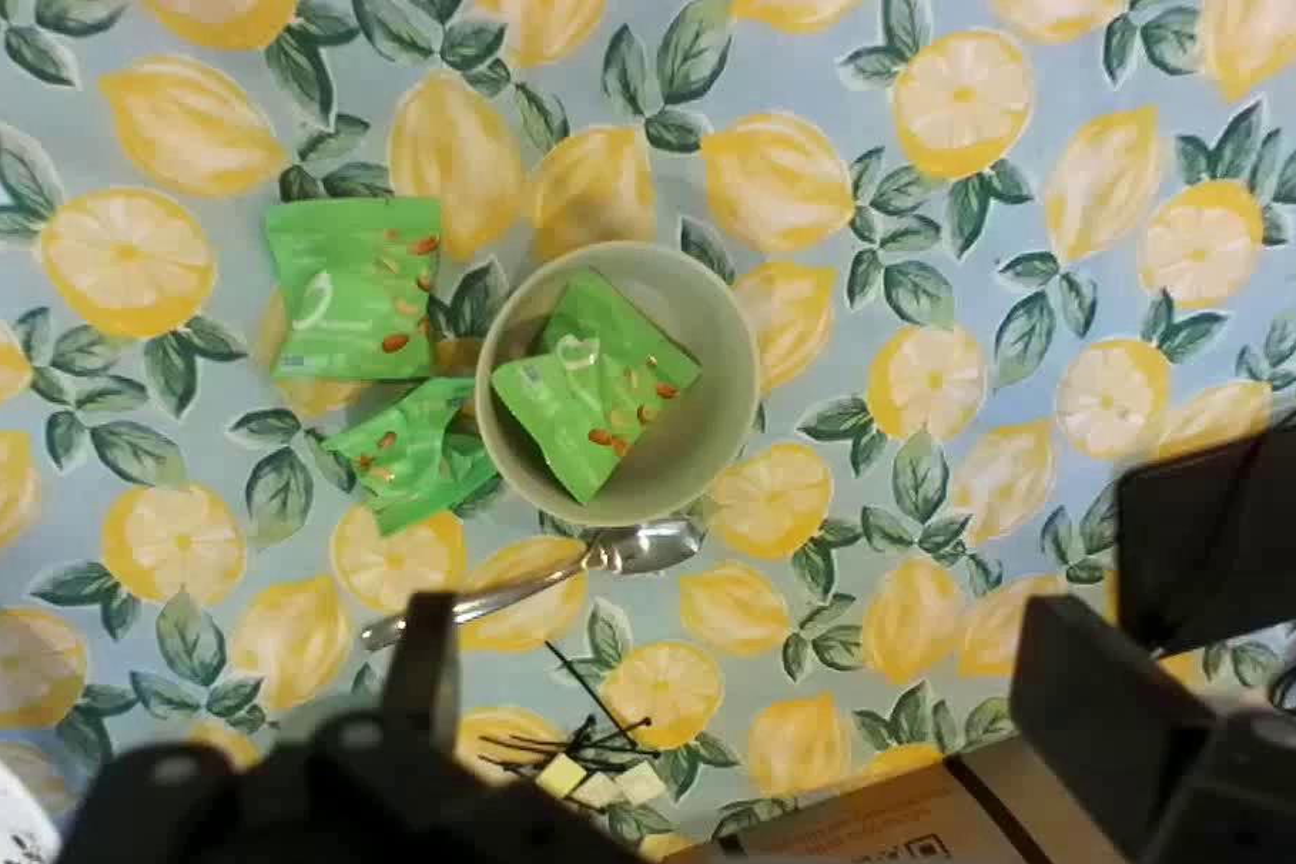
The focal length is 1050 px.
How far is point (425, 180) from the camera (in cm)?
53.0
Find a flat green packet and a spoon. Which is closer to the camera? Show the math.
Flat green packet: pixel (351, 291), depth ≈ 52.5 cm
Spoon: pixel (523, 580), depth ≈ 62.0 cm
Compare the depths: 52.5 < 62.0
Closer to the camera: flat green packet
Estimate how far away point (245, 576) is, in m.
0.592
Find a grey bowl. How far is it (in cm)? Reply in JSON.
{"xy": [723, 415], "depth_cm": 55.7}
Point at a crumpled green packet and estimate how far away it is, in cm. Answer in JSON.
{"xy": [415, 452], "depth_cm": 54.9}
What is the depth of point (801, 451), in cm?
61.9
